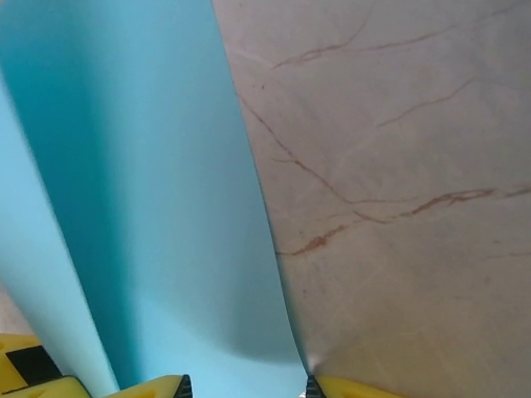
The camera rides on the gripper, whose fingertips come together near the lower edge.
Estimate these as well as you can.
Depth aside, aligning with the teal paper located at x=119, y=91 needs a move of 1.1 inches to the left and 2.4 inches up.
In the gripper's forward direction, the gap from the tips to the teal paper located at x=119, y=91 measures 1.0 inches.
